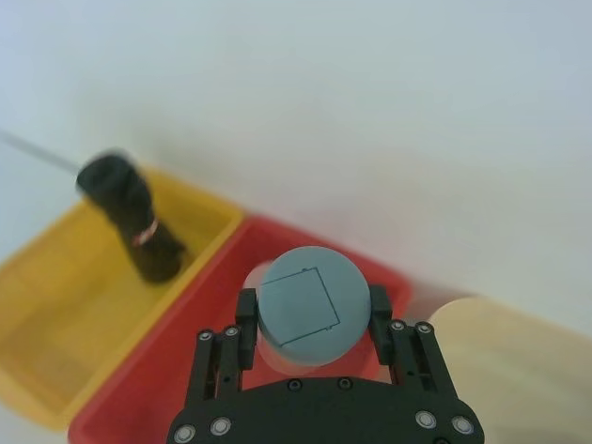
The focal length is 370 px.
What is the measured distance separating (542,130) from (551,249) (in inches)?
3.61

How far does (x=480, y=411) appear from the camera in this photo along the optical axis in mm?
322

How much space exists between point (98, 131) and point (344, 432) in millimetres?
454

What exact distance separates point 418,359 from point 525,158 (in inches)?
5.48

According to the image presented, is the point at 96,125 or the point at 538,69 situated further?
the point at 96,125

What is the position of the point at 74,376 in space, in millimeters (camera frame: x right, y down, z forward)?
(-213, 150, 354)

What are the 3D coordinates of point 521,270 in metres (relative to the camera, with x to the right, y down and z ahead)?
(0.166, 0.036, 0.268)

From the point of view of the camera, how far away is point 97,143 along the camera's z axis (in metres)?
0.460

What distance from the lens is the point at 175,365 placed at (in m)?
0.346

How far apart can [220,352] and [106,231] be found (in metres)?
0.356

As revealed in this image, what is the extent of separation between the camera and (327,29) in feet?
0.700

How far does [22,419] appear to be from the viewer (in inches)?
12.92

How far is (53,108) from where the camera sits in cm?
45.0

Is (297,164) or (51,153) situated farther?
(51,153)

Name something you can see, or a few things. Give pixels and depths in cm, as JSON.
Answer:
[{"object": "blue-lidded jar", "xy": [306, 311], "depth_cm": 16.1}]

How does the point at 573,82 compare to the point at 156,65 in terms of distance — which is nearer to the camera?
the point at 573,82

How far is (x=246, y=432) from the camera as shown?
0.100 meters

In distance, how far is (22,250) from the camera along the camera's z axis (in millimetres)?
370
